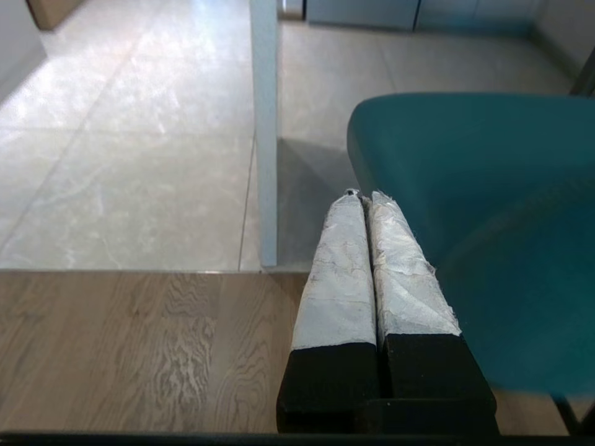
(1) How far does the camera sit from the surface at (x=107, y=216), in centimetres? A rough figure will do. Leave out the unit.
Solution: 122
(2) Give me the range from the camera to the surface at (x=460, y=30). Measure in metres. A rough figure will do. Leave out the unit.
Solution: 2.45
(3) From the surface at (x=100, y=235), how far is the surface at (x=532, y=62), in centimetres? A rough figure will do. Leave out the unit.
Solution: 235
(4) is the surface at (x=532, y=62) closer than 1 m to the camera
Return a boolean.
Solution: false
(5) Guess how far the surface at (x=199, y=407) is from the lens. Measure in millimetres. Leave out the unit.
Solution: 861
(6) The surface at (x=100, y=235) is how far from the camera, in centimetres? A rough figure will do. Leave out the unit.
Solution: 117
